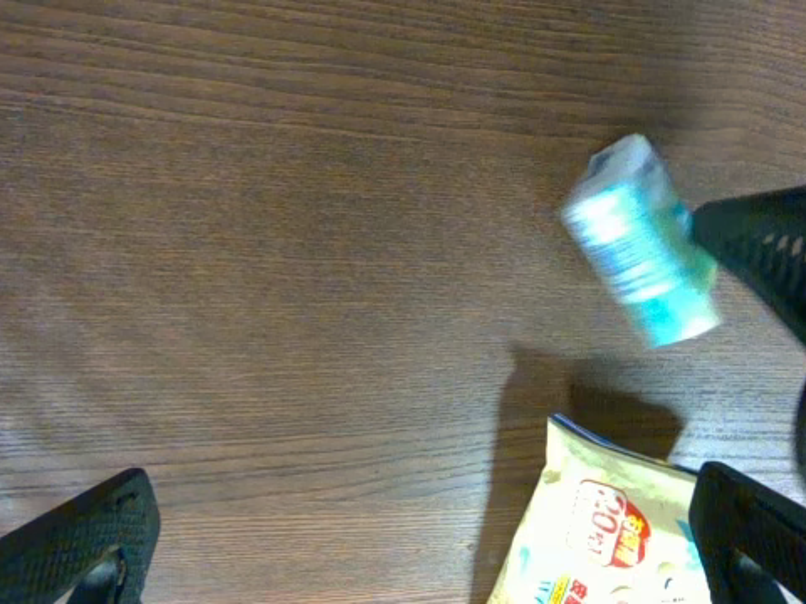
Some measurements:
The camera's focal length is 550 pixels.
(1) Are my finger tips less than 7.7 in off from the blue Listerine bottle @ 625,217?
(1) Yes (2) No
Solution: 1
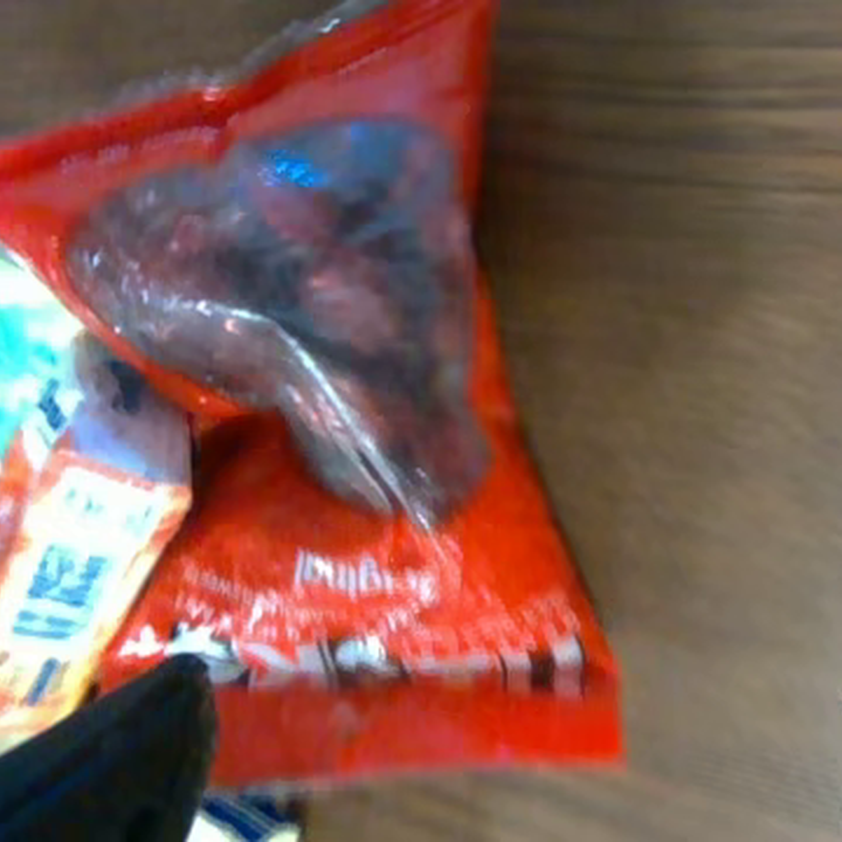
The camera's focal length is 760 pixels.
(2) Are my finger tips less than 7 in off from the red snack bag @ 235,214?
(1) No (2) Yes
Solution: 2
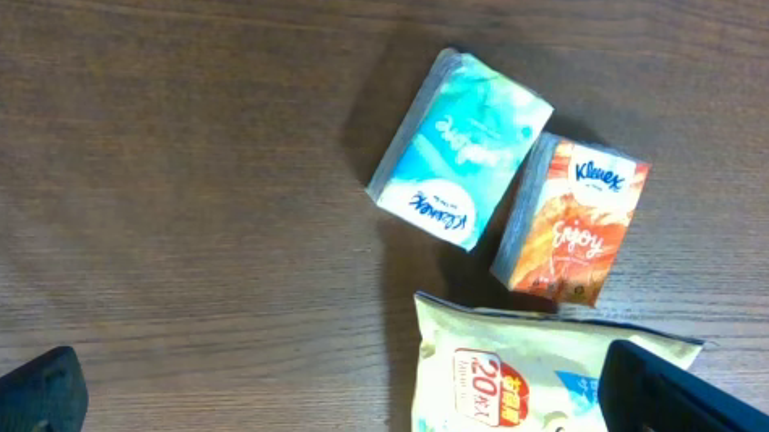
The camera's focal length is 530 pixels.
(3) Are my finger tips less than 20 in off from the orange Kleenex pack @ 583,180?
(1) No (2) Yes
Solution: 2
